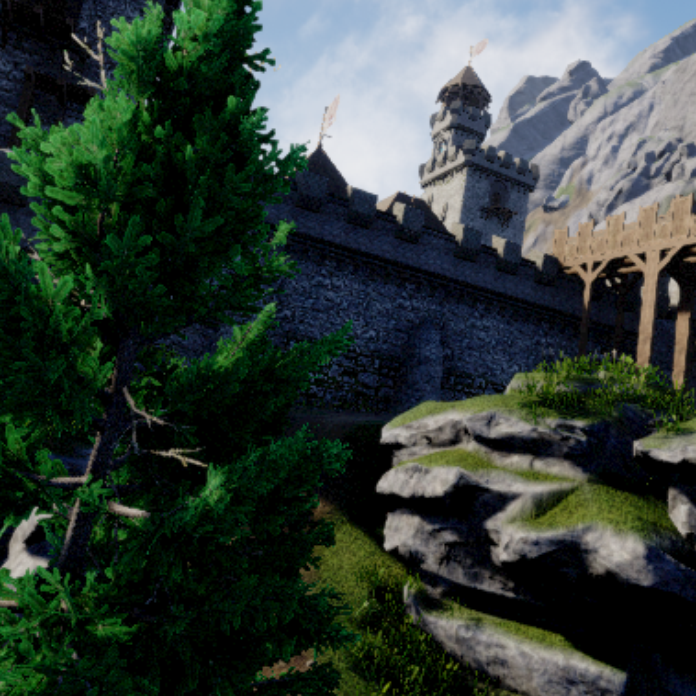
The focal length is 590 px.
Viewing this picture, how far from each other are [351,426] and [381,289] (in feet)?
43.7

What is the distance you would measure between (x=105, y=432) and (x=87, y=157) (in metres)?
2.08

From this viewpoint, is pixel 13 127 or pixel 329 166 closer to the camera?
pixel 13 127

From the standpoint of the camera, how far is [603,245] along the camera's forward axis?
3369 cm

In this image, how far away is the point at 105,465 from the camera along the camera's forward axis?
4561mm

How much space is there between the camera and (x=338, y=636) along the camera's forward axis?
3739 mm

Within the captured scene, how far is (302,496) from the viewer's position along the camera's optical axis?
3.85 m

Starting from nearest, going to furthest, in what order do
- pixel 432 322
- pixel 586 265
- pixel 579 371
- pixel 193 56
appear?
pixel 193 56 < pixel 579 371 < pixel 432 322 < pixel 586 265

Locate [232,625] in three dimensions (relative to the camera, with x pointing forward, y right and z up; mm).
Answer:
(3796, -737, -1735)

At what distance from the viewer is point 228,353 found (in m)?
5.78

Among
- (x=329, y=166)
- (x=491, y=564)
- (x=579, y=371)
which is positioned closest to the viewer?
(x=491, y=564)

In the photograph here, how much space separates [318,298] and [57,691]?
28.0 meters

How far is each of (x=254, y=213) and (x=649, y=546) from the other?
1094 cm

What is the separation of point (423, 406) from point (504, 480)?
347 cm

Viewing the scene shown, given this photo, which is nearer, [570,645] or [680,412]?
[570,645]

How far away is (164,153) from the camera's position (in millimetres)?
4084

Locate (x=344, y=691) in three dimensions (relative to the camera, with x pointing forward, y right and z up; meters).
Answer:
(11.90, -0.10, -6.64)

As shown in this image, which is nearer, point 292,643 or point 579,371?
point 292,643

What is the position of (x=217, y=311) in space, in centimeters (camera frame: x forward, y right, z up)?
(510, -115, 33)

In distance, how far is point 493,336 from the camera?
1400 inches

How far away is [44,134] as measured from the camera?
4.61 metres

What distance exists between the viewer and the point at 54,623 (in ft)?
13.7

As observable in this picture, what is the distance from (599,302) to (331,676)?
37628mm
